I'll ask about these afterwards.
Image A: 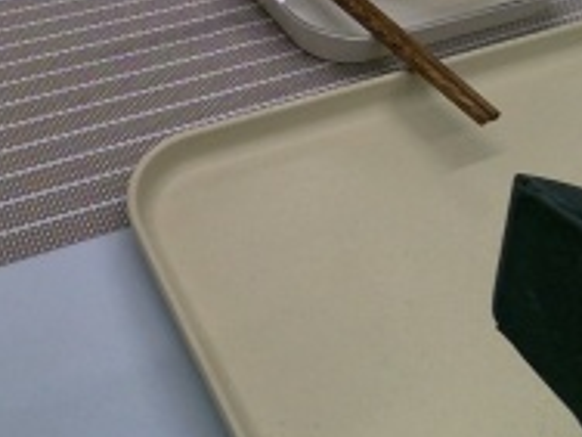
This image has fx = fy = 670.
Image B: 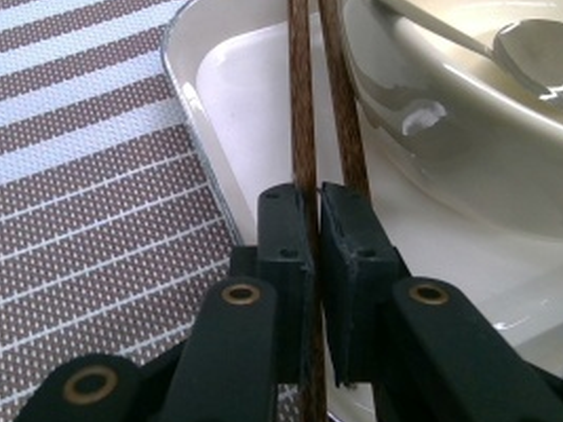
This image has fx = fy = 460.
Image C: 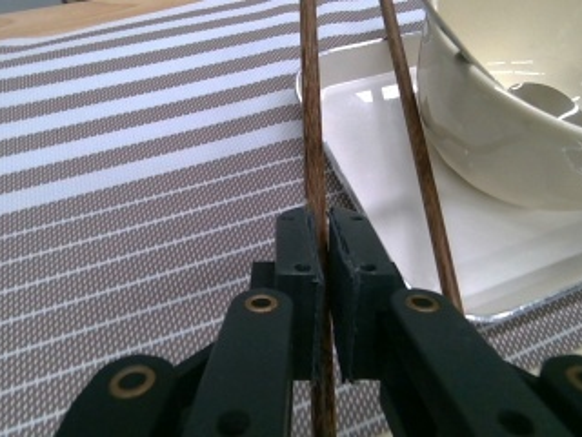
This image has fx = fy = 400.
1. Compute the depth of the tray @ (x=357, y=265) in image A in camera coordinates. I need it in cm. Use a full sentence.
The camera depth at the tray @ (x=357, y=265) in image A is 22.4cm.
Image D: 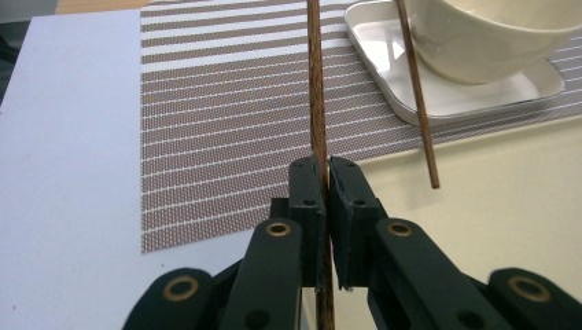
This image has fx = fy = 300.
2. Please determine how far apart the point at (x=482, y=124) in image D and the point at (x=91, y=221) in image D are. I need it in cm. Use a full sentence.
The straight-line distance between the point at (x=482, y=124) in image D and the point at (x=91, y=221) in image D is 27.3cm.
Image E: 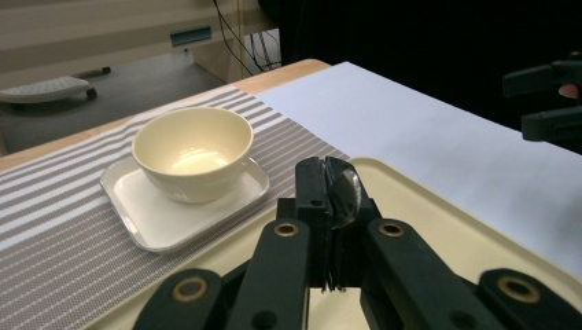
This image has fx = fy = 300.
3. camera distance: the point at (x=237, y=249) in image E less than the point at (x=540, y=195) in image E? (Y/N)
Y
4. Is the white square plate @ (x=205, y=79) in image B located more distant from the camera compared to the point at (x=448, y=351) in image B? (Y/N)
Y
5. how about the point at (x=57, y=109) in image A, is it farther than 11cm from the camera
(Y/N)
Y
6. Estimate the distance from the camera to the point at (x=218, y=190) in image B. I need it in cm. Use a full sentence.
The point at (x=218, y=190) in image B has a depth from the camera of 12.3cm.
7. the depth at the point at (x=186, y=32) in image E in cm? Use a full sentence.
In camera coordinates, the point at (x=186, y=32) in image E has a depth of 140.5cm.
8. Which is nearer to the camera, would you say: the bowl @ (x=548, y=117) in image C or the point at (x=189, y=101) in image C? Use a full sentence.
When the bowl @ (x=548, y=117) in image C and the point at (x=189, y=101) in image C are compared by distance to the camera, the closer is the bowl @ (x=548, y=117) in image C.
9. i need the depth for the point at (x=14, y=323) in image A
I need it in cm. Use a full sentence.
Relative to the camera, the point at (x=14, y=323) in image A sits at a depth of 19.0cm.
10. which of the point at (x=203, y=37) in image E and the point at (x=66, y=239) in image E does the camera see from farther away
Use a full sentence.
Checking the point at (x=203, y=37) in image E against the point at (x=66, y=239) in image E, the farther from the camera turns out to be the point at (x=203, y=37) in image E.
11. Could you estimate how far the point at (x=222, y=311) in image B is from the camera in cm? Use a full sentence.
The point at (x=222, y=311) in image B lies at roughly 6.5cm from the camera.
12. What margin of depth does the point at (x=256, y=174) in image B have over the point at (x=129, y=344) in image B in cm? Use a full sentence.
The point at (x=256, y=174) in image B sits deeper in the scene than the point at (x=129, y=344) in image B, by 2.2cm.
